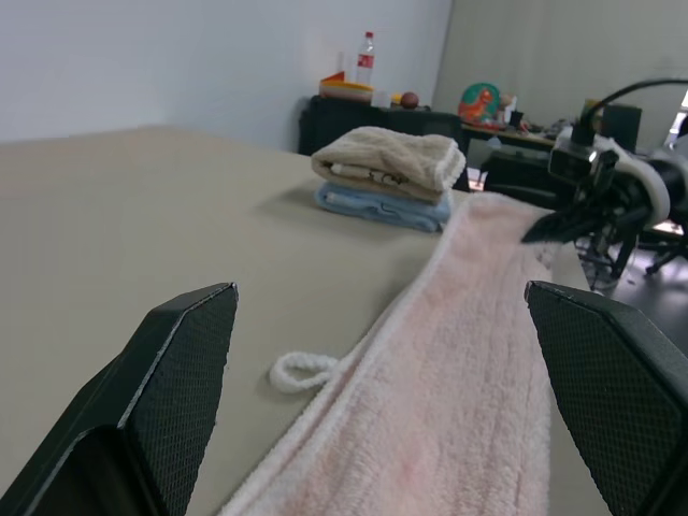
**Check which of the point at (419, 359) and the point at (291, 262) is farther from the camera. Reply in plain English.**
Given the point at (419, 359) and the point at (291, 262), the farther one from the lens is the point at (291, 262).

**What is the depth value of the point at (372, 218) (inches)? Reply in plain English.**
From the lens, the point at (372, 218) is about 20.2 inches away.

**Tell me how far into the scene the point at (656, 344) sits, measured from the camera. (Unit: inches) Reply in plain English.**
The range from the camera to the point at (656, 344) is 2.6 inches.

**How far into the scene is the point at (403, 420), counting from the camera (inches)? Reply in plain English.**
From where the picture was taken, the point at (403, 420) is about 8.2 inches away.

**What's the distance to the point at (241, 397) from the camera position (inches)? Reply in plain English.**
The z-distance from the camera to the point at (241, 397) is 8.6 inches.

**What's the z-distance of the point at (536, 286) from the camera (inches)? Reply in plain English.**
In this image, the depth of the point at (536, 286) is roughly 4.0 inches.

